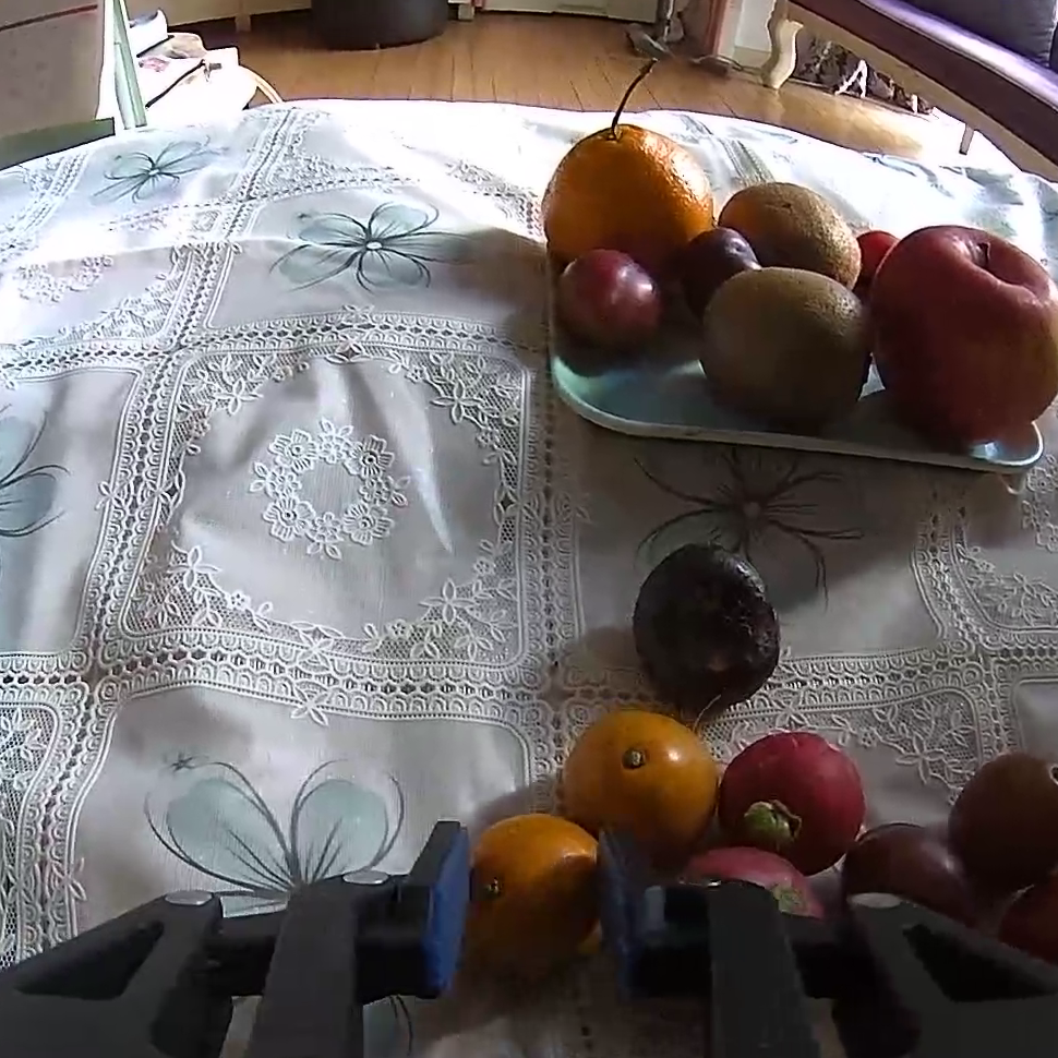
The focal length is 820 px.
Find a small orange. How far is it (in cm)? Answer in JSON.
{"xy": [530, 893], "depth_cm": 16.9}
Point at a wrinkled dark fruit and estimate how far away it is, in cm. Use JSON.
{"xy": [707, 626], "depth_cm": 22.0}
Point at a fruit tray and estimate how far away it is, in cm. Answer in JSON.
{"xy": [645, 397], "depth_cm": 26.9}
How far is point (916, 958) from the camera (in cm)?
7.9
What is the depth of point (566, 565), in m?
0.252
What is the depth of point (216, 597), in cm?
21.4
